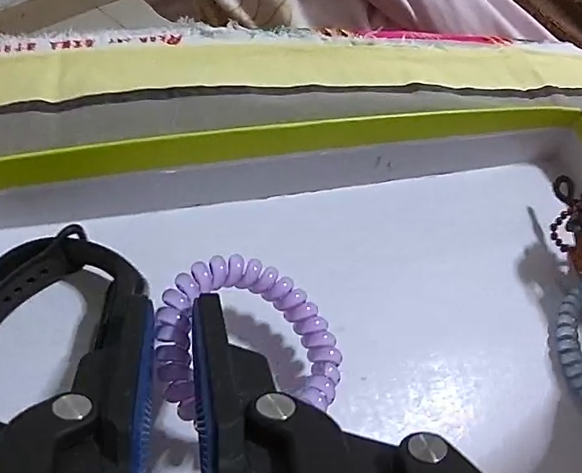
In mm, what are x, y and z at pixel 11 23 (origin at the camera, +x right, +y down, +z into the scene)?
(-633, -494, 941)

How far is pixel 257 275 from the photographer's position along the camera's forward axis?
0.468ft

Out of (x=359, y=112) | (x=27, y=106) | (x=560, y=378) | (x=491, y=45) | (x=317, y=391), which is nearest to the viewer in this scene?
(x=317, y=391)

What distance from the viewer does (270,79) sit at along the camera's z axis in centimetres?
22.5

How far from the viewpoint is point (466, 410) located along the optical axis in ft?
0.50

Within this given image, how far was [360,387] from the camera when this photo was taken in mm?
150

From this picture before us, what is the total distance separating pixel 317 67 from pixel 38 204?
151 mm

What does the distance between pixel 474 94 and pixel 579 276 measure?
4.64 inches

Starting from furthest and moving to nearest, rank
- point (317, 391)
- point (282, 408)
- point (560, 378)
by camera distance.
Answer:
1. point (560, 378)
2. point (317, 391)
3. point (282, 408)

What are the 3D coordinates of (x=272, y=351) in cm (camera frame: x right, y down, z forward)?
(-0.5, 3.5, 15.1)

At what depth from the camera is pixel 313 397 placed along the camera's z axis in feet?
0.42

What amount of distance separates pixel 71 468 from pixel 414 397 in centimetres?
11.4

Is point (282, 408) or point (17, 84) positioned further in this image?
point (17, 84)

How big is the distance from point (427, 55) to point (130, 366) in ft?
0.80

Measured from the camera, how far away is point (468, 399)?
0.15m

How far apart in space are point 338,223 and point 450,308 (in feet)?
0.17

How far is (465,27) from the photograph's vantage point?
0.39 m

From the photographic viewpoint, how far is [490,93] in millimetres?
260

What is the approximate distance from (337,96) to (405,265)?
91 millimetres

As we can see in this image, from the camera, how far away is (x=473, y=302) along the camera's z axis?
17.7 cm

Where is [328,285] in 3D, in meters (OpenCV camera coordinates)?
(0.013, 0.017, 0.169)

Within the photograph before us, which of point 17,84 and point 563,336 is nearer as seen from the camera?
point 563,336
